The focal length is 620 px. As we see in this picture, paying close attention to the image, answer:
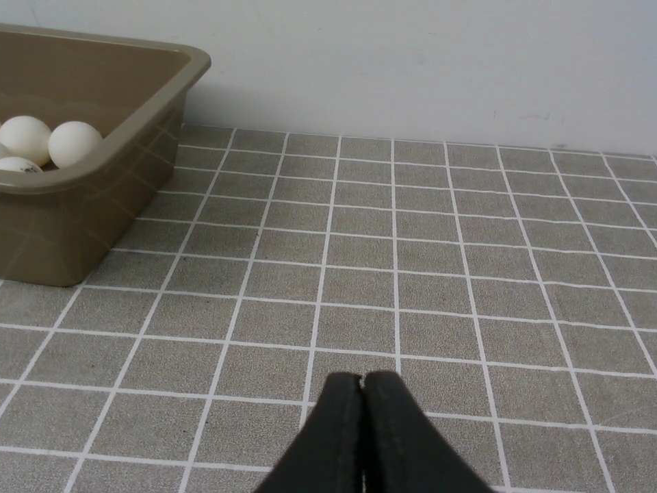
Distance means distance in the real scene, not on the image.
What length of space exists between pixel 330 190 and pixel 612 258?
21.3 cm

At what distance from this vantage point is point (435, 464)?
81mm

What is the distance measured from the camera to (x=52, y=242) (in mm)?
353

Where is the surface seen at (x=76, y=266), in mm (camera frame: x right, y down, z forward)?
(-149, 12, 372)

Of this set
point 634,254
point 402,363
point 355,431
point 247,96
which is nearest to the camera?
point 355,431

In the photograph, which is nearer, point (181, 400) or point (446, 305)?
point (181, 400)

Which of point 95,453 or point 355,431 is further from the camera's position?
point 95,453

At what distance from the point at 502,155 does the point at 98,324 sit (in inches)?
14.74

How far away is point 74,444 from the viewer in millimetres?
288

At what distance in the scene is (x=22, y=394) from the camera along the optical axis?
1.021 ft

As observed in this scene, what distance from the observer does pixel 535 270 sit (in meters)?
0.42

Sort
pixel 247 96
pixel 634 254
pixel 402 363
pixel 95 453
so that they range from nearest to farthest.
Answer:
pixel 95 453, pixel 402 363, pixel 634 254, pixel 247 96

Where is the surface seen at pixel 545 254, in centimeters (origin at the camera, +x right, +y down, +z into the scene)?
(15.2, 0.6, 43.2)

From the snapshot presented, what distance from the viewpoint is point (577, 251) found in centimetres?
43.6

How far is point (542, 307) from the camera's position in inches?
15.08

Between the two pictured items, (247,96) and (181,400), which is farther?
(247,96)

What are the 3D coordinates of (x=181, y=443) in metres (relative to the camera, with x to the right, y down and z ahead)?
(-0.068, 0.092, 0.291)

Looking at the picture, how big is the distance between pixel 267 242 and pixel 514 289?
167 millimetres

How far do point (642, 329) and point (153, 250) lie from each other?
1.022 feet

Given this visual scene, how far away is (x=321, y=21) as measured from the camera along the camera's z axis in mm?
519

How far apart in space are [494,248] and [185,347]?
224 millimetres

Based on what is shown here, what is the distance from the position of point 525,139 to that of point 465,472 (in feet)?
1.76

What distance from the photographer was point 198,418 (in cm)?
30.3
